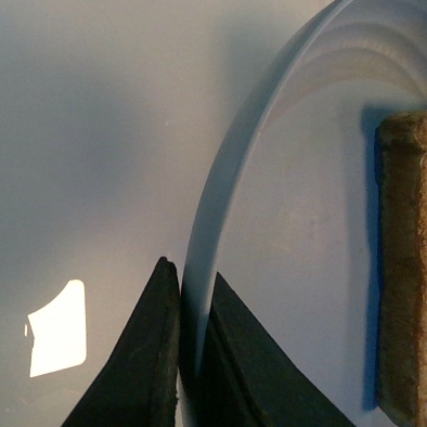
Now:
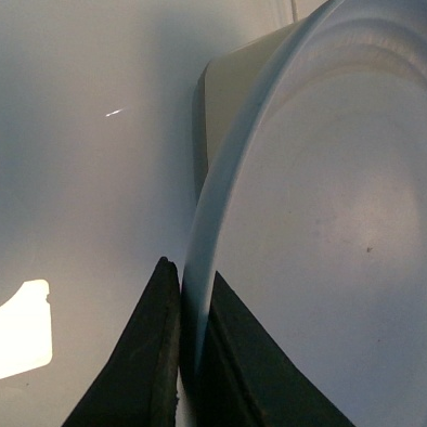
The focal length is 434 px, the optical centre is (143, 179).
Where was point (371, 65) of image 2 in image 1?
moved
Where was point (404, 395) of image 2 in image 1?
out of view
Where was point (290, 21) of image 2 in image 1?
hidden
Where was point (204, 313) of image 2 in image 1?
on the gripper
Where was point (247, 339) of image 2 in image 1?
on the gripper
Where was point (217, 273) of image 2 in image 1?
on the gripper
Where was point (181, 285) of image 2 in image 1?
on the gripper
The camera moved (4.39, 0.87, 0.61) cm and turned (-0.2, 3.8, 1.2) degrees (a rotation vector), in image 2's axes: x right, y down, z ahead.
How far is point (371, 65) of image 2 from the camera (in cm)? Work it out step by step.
In image 1: it moved, so can't triangulate
Depth ≈ 14.6 cm
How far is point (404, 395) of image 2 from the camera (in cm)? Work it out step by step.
In image 1: out of view, so can't triangulate
Depth ≈ 16.5 cm
